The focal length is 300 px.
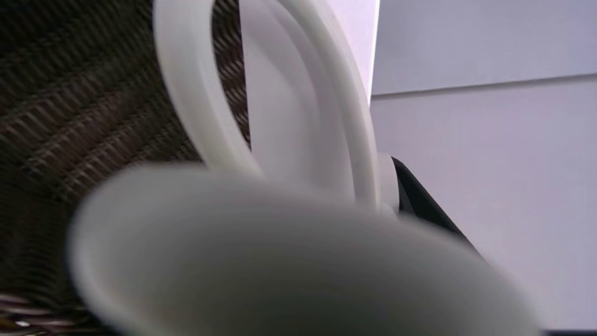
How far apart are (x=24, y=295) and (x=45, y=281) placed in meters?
0.014

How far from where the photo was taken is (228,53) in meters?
0.211

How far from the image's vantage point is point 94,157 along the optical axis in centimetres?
19.5

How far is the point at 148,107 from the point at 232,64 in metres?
0.070

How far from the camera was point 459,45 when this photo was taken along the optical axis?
42.7cm

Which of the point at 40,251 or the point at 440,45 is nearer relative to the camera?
the point at 40,251

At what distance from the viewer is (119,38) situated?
0.666 feet

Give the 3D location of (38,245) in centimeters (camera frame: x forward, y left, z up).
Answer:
(13.7, 11.9, -3.5)

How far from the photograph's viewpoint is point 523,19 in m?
0.402

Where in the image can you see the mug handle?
[196, 93]

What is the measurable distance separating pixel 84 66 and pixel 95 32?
0.078ft

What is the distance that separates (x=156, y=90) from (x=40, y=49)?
68 millimetres

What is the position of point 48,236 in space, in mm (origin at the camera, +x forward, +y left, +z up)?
(148, 124, -33)

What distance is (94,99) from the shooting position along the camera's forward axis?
19.5 cm

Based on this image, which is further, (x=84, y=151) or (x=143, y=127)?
(x=143, y=127)

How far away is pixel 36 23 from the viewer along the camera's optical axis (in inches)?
6.73

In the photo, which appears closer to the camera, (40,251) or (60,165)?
(40,251)

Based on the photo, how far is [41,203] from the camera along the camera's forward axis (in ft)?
0.557
